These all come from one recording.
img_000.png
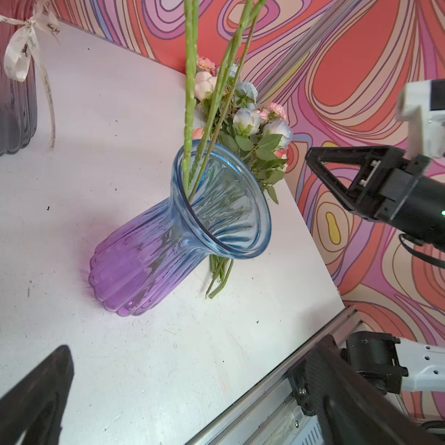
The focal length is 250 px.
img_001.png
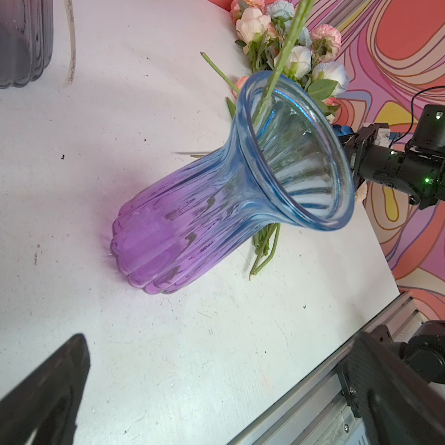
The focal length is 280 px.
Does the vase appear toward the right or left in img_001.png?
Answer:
right
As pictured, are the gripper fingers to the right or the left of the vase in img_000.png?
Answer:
right
